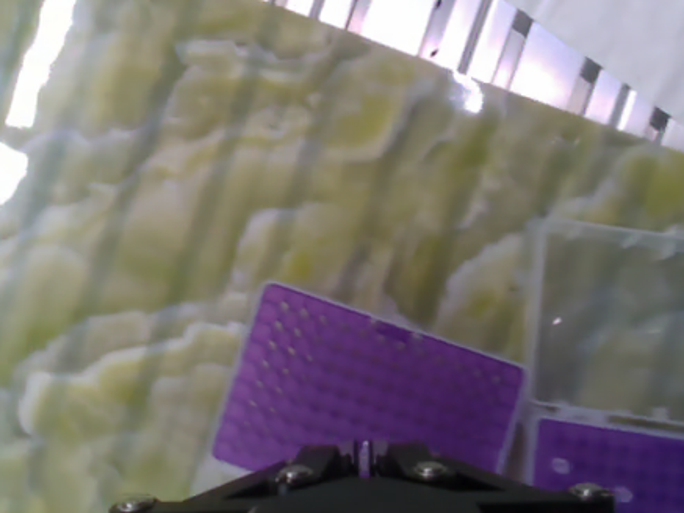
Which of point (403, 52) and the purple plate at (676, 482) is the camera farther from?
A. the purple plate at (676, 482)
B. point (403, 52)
B
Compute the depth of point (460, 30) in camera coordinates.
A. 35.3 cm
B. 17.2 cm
A
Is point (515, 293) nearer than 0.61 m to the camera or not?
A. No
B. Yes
B
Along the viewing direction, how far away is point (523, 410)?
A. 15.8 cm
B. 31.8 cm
B
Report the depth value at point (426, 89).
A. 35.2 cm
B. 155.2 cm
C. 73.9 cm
A
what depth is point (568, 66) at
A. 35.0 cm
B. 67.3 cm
A
